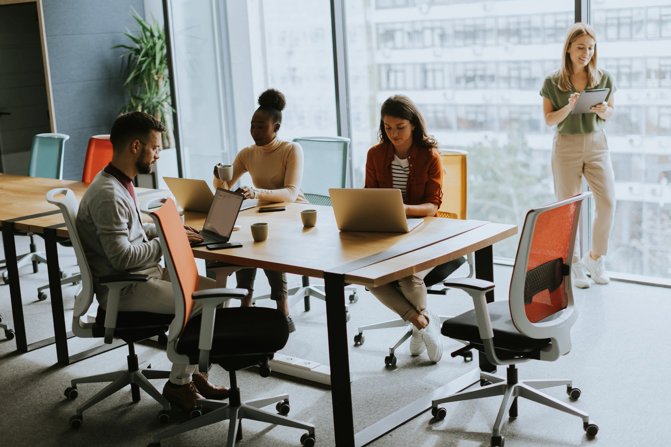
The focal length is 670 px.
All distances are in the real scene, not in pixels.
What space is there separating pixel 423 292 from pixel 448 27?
2486 mm

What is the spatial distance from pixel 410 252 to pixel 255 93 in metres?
3.92

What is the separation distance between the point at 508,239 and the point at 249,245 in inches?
109

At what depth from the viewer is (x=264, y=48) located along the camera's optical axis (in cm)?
599

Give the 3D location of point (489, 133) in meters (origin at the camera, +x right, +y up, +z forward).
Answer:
(1.12, 0.65, 4.83)

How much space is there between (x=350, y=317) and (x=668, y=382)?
1721 millimetres

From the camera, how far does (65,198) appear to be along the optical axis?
278cm

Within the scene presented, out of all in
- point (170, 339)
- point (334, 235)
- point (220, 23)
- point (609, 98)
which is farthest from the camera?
point (220, 23)

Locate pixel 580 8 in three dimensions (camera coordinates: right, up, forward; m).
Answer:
(1.56, 1.37, 4.24)

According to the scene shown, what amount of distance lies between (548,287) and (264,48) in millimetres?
4222

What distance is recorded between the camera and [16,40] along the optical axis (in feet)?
22.7

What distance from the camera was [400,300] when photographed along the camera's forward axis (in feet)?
10.1

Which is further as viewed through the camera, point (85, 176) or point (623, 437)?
point (85, 176)

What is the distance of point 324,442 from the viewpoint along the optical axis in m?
2.62

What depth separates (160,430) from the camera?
2777 millimetres

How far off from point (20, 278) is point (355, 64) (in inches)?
122

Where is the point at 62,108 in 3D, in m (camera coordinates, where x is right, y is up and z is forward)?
(-2.85, 1.20, 6.94)

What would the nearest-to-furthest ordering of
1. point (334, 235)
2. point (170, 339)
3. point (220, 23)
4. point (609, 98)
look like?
point (170, 339) < point (334, 235) < point (609, 98) < point (220, 23)

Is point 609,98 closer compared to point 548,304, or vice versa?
point 548,304

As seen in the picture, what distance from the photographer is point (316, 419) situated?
2797mm

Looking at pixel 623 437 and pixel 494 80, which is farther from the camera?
pixel 494 80

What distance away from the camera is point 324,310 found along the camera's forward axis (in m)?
4.17

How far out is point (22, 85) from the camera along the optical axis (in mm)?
7016
